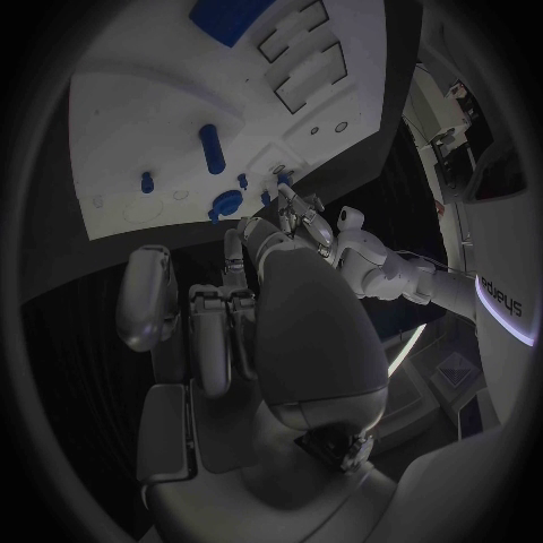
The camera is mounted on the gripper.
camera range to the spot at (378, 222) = 116.0 cm.
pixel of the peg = (213, 148)
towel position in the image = No towel in view.
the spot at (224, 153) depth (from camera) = 17.0 cm.
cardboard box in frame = No.
